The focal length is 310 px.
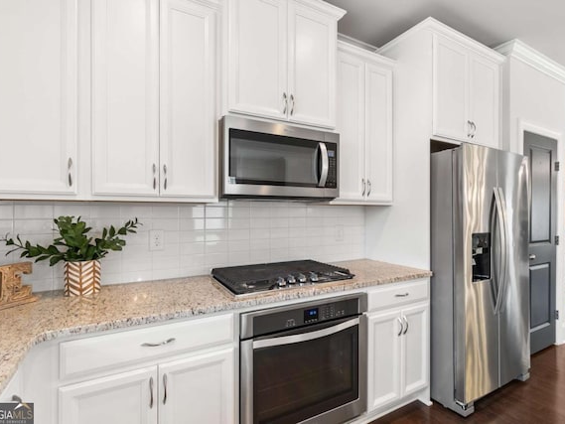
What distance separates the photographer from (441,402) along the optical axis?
7.01 ft

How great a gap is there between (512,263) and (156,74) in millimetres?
2664

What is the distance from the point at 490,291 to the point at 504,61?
6.66ft

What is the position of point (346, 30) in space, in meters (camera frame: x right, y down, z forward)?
(0.52, -1.49, 2.54)

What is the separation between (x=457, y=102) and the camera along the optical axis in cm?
230

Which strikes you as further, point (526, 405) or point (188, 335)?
point (526, 405)

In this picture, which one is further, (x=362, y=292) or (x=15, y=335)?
(x=362, y=292)

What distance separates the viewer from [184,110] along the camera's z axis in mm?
1651

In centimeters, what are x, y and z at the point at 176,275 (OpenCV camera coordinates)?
(-66, 39, 194)

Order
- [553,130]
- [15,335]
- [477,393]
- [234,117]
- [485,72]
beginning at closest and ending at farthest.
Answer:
[15,335] < [234,117] < [477,393] < [485,72] < [553,130]

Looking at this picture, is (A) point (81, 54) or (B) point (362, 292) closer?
(A) point (81, 54)

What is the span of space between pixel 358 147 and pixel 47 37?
6.06ft

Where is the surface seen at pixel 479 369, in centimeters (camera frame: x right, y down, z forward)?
(132, 106, 205)

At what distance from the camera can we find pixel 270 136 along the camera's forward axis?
1.78 metres

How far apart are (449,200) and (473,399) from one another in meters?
1.32

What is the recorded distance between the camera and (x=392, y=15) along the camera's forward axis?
232 cm

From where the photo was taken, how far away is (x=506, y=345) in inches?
87.2

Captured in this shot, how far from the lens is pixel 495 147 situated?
2602 mm

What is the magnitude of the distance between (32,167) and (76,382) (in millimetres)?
902

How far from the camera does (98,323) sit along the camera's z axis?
3.90 feet

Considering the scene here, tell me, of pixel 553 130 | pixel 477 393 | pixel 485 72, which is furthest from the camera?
pixel 553 130

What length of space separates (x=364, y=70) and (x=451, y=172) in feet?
3.17

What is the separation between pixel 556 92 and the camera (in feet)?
10.3
